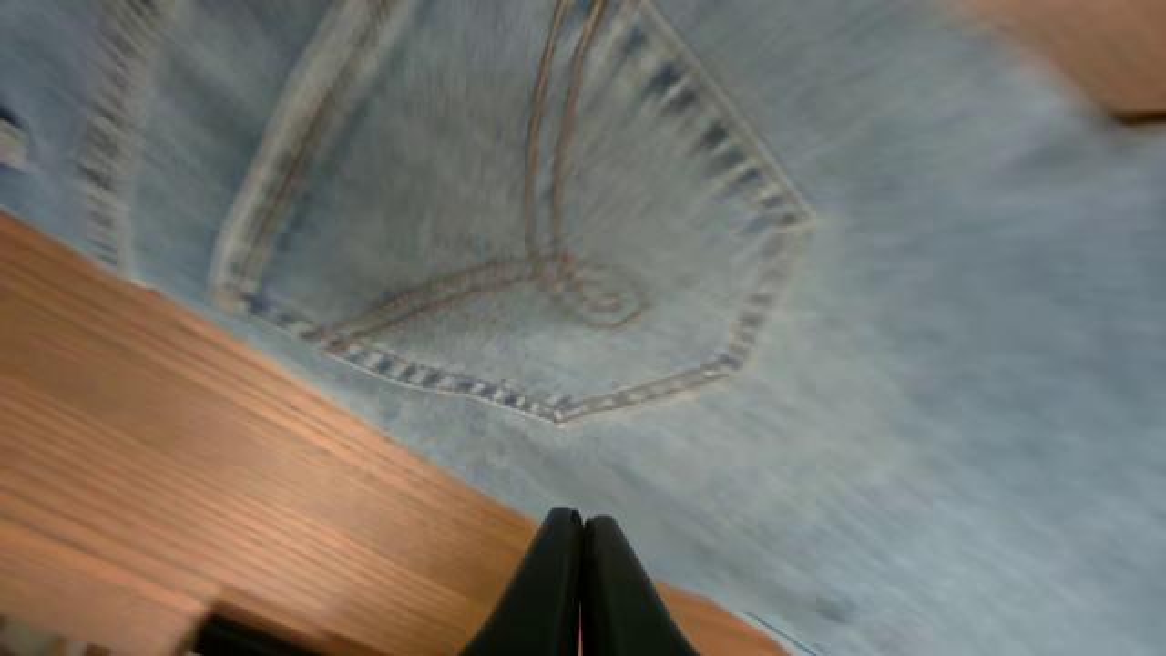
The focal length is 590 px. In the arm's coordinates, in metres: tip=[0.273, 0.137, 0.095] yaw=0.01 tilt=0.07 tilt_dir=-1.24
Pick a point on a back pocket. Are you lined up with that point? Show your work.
Back pocket: at (529, 256)
Spot straight below the gripper: (575, 265)
Offset right in the image ~ -0.015 m
Offset up in the image ~ 0.003 m
Image right, in the arm's axes = (cos(yaw), sin(yaw)) = (cos(0.01), sin(0.01)) = (1.000, 0.010)
Image up, in the arm's axes = (-sin(yaw), cos(yaw)) = (-0.010, 1.000)
Move = offset right * image right + offset up * image up = -0.015 * (1.000, 0.010) + 0.003 * (-0.010, 1.000) = (-0.015, 0.003) m
Goal = tip + move = (0.273, 0.137) + (-0.015, 0.003) = (0.258, 0.140) m
Distance to move = sqrt((-0.015)**2 + 0.003**2) = 0.015 m
Lined up (within 0.02 m)? 0.015 < 0.02, so yes
